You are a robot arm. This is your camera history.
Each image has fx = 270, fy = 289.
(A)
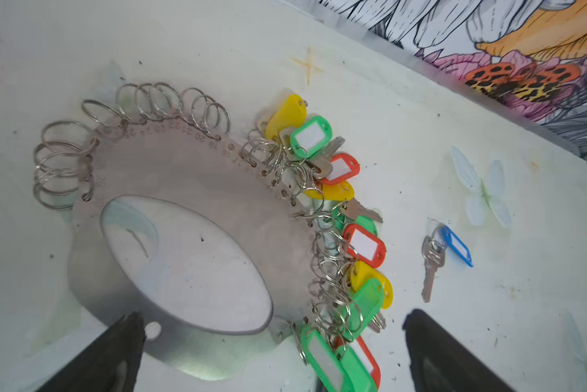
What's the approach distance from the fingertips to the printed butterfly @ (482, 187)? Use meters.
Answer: 0.209 meters
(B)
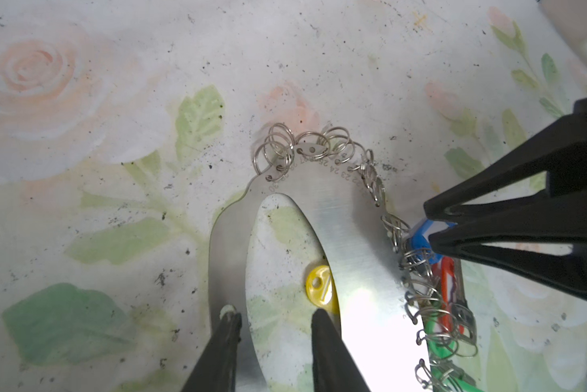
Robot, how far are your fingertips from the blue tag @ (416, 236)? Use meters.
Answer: 0.136 meters
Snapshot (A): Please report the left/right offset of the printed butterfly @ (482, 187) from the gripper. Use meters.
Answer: 0.245 meters right
